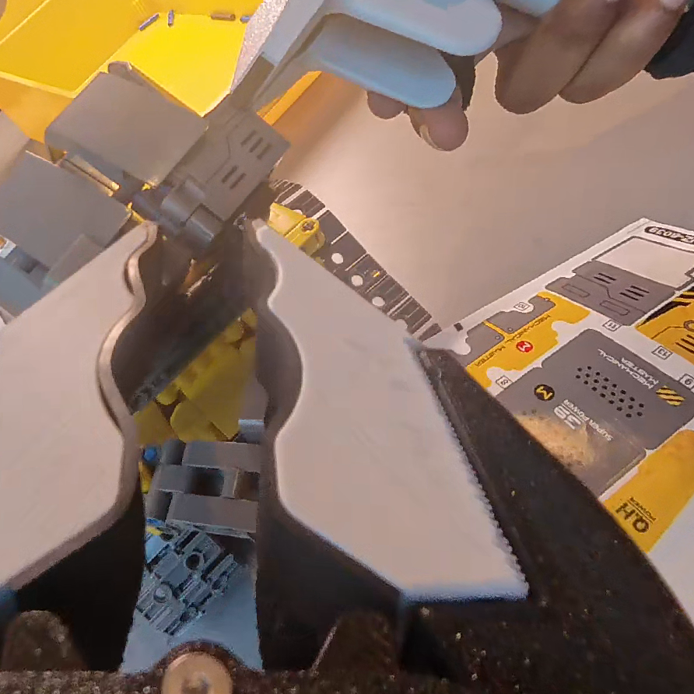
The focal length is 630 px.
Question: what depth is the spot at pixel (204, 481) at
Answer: Roughly 0.180 m.

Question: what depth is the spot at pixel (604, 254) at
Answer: Roughly 0.287 m.

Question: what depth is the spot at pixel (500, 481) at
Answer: Roughly 0.083 m.

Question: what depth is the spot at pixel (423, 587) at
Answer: Roughly 0.070 m.

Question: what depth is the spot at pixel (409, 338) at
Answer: Roughly 0.104 m.

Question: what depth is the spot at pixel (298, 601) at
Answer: Roughly 0.079 m.

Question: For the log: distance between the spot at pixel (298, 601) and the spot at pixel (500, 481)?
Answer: Around 0.028 m.

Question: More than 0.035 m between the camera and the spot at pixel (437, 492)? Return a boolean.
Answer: True

